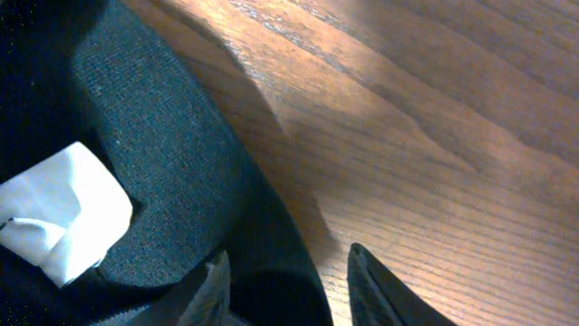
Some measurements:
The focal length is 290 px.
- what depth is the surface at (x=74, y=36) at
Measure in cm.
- 9.9 cm
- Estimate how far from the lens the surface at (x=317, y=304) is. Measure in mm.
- 117 mm
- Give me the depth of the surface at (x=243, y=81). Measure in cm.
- 12.0 cm
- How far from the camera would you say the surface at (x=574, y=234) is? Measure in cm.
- 13.5 cm
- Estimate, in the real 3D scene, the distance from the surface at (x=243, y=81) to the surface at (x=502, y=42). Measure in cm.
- 11.2 cm
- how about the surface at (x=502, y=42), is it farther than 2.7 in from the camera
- Yes
